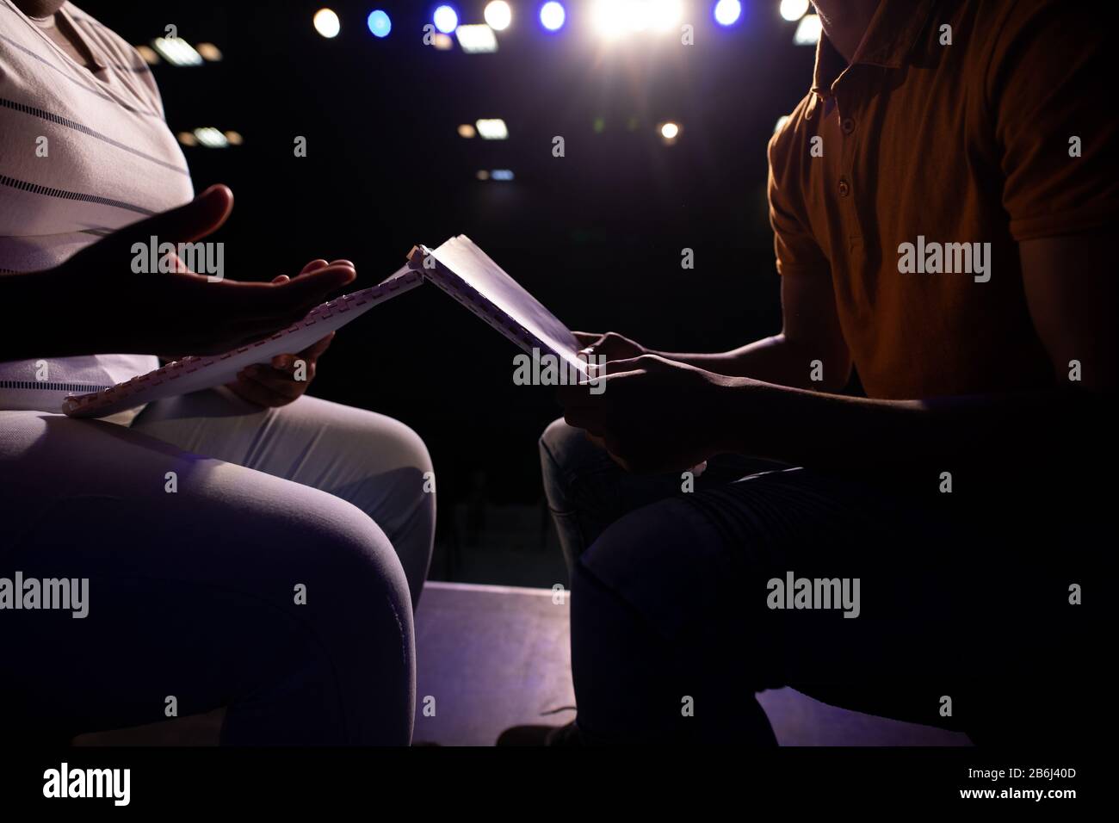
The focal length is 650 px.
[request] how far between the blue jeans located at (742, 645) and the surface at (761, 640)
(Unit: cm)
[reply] They're about 2.2 cm apart.
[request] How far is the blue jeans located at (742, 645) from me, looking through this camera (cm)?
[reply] Depth: 64.0 cm.
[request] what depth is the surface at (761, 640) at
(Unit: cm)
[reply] I'd say 64.6 cm.
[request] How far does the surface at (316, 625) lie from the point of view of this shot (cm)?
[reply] That's 61.6 cm.
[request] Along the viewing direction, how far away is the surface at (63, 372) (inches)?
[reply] Around 31.4 in.
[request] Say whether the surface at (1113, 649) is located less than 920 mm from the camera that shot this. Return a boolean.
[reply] True
